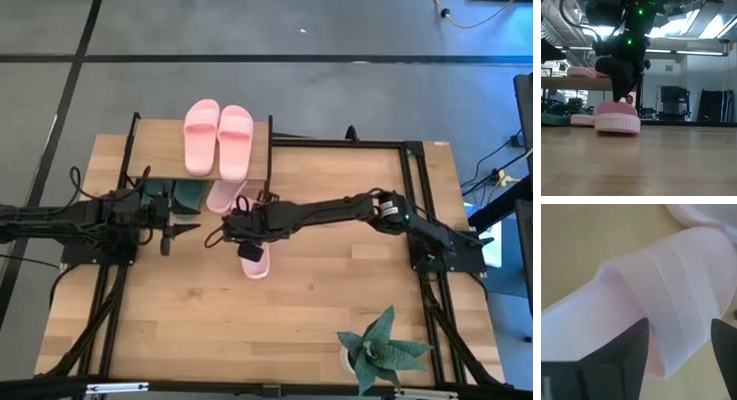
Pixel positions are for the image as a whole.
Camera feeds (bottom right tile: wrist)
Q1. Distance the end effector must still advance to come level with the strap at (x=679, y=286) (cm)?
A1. 4.0

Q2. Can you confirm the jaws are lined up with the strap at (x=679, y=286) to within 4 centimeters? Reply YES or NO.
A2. YES

